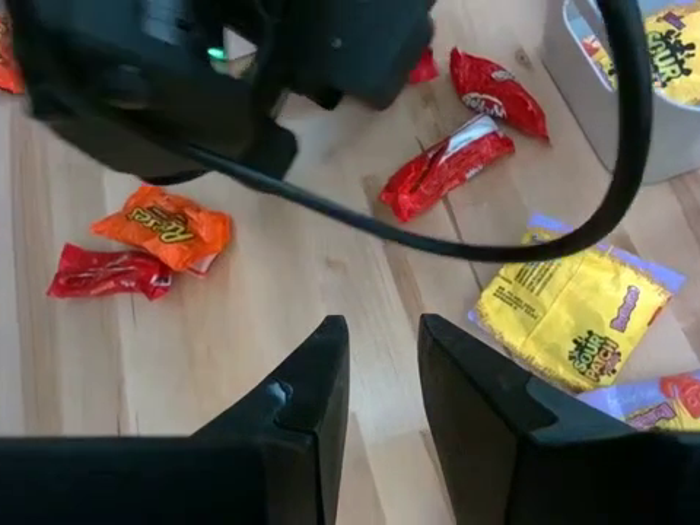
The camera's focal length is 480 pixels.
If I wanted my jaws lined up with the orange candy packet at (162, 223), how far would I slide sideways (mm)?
128 millimetres to the left

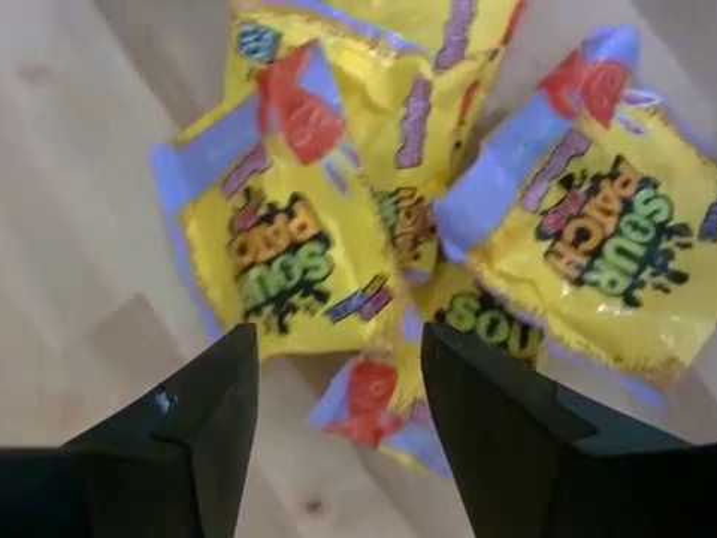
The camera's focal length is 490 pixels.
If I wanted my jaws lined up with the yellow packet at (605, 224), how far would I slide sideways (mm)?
68 millimetres to the right

